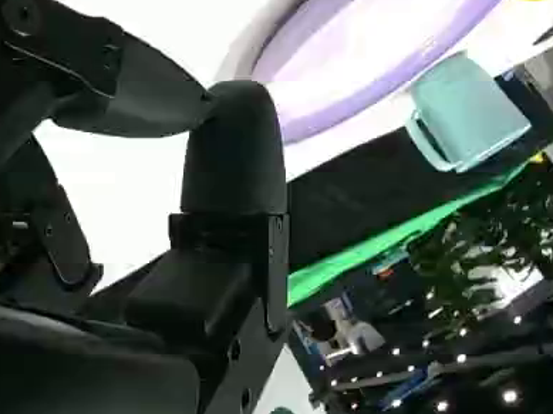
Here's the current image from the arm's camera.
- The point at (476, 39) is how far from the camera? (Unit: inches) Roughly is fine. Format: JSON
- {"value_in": 22}
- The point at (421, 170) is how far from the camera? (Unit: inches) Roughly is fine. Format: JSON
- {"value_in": 43}
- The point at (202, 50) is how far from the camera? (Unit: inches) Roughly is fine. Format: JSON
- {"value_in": 11}
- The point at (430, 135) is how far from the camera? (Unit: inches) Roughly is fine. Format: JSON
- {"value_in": 23}
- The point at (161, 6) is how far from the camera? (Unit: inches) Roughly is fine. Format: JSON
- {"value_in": 9}
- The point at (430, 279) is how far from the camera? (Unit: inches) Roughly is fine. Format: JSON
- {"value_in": 168}
